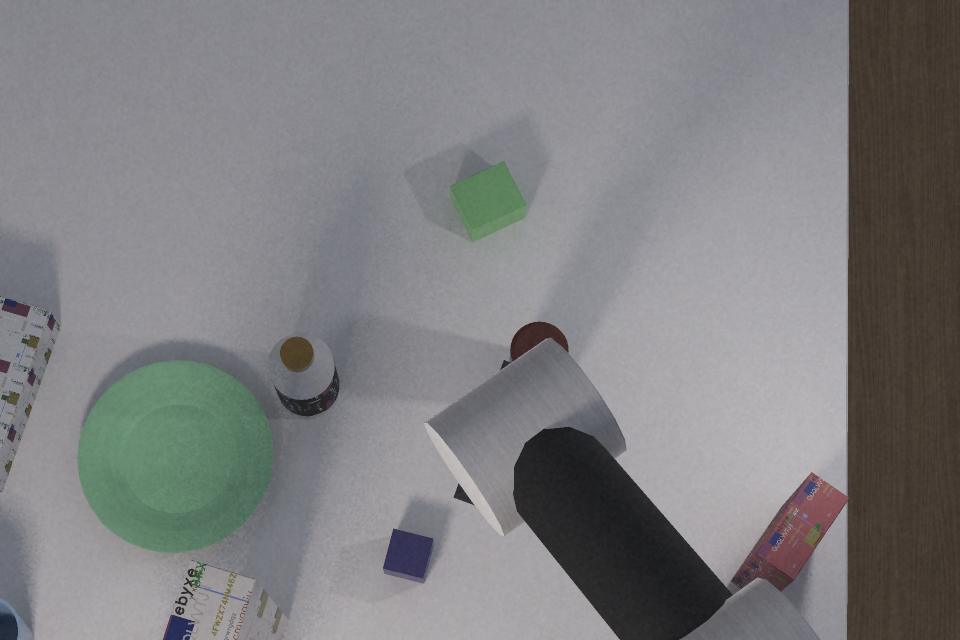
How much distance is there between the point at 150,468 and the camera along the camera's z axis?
6.682 ft

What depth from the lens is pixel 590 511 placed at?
1562 mm

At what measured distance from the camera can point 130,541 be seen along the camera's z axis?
200.3 centimetres

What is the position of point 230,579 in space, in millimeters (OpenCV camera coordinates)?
(-200, 208, 1707)

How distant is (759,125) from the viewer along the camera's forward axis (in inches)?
83.73

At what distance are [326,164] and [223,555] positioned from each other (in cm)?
39.9

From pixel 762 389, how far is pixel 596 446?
1.582 feet

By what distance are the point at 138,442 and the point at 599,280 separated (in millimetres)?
472

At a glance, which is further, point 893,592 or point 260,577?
point 893,592

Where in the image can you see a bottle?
(304, 375)

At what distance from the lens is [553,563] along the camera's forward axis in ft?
6.626

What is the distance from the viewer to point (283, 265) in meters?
2.090

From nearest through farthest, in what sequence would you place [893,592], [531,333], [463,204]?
[531,333] < [463,204] < [893,592]

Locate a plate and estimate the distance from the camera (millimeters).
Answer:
(175, 456), 2040 millimeters

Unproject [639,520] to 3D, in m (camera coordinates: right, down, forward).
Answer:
(0.116, 0.146, 1.550)

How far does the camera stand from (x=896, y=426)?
297.8 centimetres

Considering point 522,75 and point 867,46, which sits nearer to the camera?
point 522,75

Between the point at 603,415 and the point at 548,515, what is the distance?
3.76 inches

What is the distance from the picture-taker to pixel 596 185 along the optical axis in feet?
6.926
